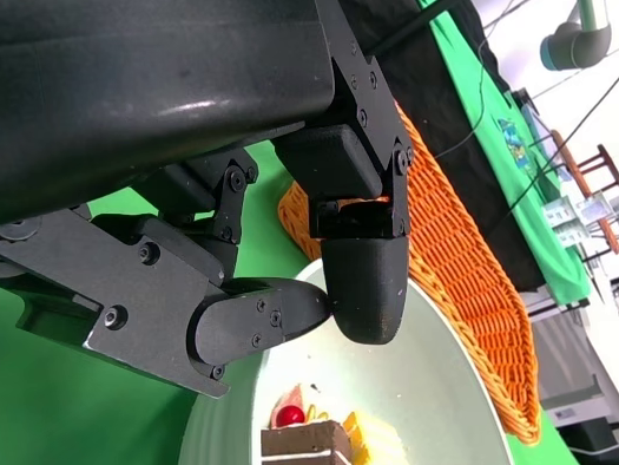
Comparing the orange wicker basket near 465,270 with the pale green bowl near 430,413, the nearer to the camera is the pale green bowl.
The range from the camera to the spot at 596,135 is one hundred eighty centimetres.
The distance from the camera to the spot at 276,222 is thirty-eight centimetres.
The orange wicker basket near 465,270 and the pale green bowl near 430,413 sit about twenty-one centimetres from each other.
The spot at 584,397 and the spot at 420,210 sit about ninety-eight centimetres from each other.
